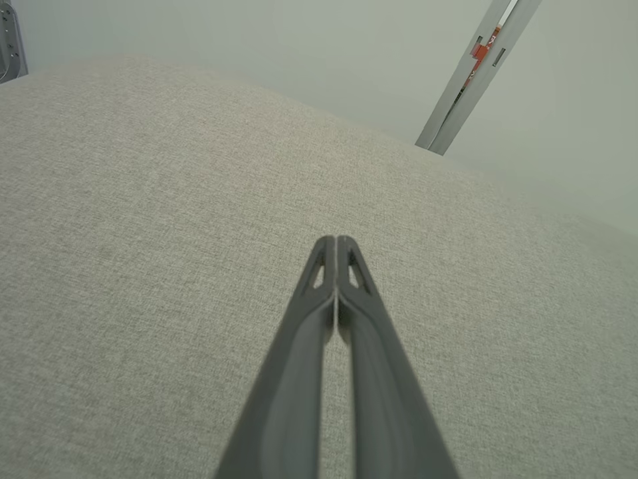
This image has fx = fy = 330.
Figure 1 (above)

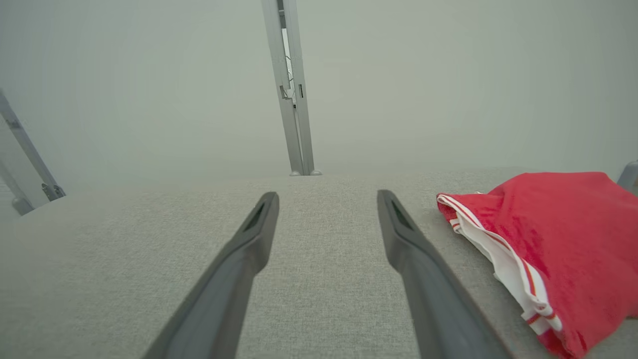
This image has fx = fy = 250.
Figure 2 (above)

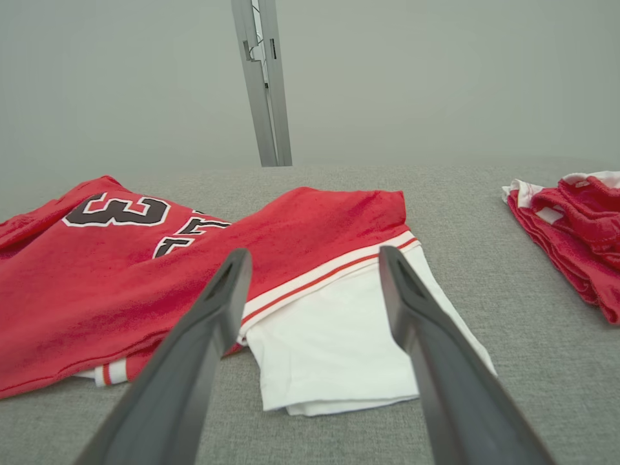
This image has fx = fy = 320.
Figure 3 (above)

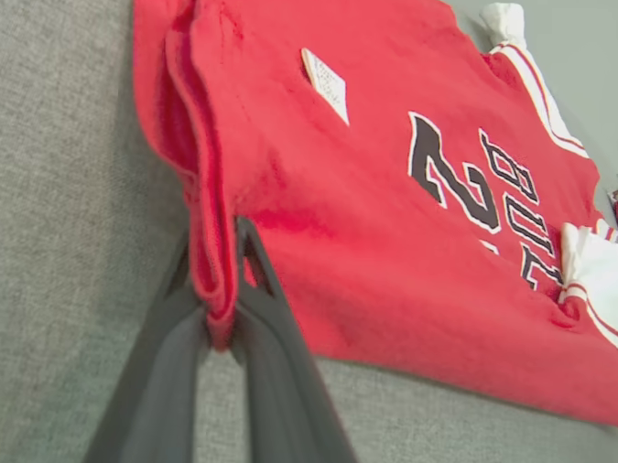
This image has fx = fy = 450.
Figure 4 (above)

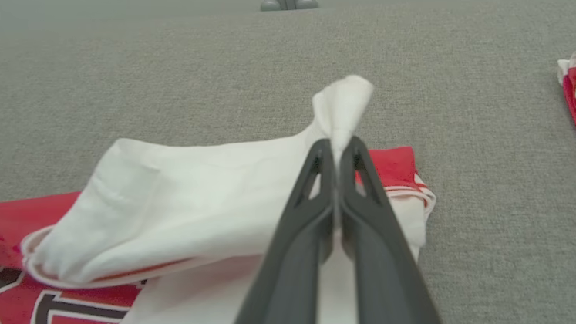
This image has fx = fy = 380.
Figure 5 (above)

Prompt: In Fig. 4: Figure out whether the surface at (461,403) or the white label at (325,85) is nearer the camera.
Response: the white label at (325,85)

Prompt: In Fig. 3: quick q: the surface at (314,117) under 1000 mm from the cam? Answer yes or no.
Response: yes

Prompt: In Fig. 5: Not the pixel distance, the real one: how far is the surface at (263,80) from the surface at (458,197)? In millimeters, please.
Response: 169 mm

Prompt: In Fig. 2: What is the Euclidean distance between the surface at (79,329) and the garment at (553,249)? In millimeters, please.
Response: 438 mm

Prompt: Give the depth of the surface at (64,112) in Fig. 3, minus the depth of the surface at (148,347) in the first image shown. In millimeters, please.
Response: 552 mm

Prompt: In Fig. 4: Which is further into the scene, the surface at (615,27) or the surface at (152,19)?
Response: the surface at (615,27)

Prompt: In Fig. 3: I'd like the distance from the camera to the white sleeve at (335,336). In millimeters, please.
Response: 193 mm

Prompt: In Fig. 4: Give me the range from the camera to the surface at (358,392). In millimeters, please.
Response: 174 mm

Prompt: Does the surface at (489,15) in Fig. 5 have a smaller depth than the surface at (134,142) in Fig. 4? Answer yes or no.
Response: no

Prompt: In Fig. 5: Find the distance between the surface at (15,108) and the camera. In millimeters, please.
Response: 339 mm

